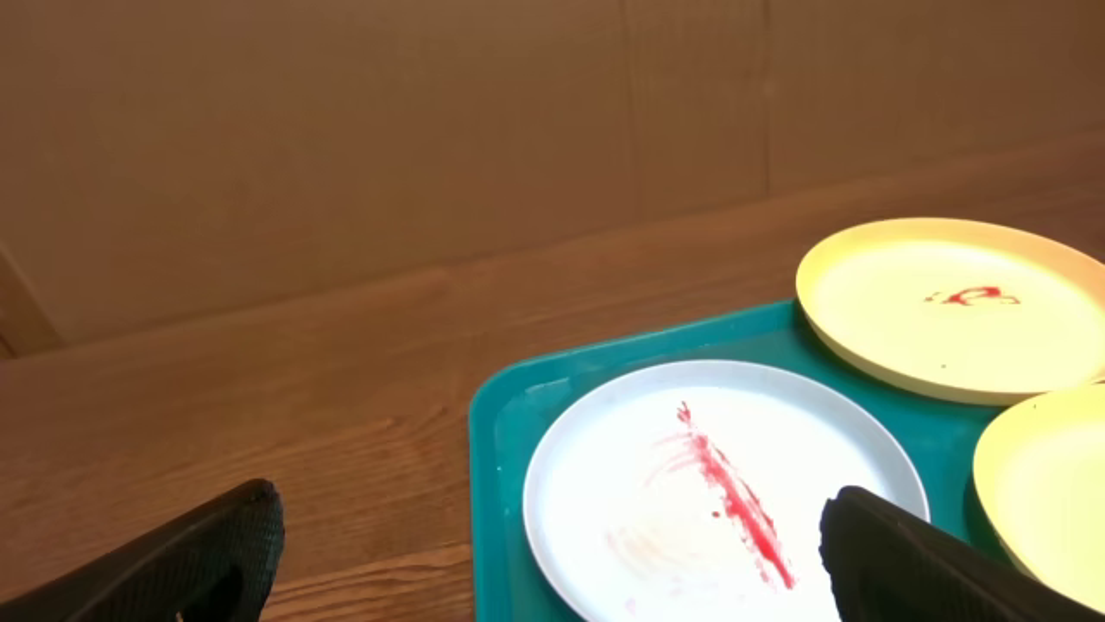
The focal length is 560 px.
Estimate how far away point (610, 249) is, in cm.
57.7
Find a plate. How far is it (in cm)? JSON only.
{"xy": [696, 458], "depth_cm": 31.0}
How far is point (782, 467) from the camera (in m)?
0.293
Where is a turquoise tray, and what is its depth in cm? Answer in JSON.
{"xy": [524, 398], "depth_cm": 38.6}
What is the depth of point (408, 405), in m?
0.410
